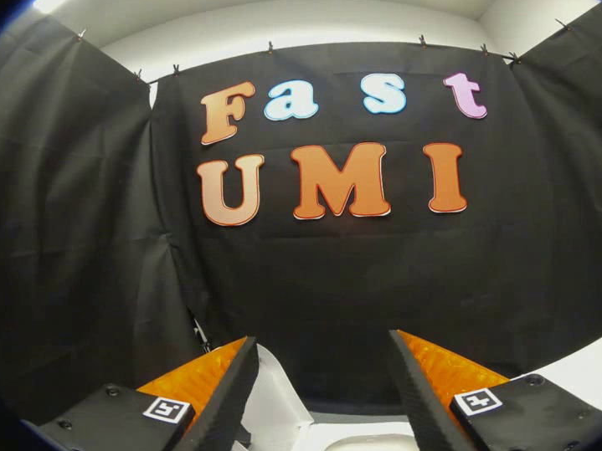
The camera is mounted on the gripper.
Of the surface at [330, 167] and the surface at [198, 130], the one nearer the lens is the surface at [330, 167].
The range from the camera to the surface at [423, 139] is 995 mm.
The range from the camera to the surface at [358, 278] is 996 mm.
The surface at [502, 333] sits 847 mm from the camera.
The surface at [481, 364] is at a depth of 864 mm.
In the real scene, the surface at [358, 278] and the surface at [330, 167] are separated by 499 mm, point to point.
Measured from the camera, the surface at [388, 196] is 989 mm away.
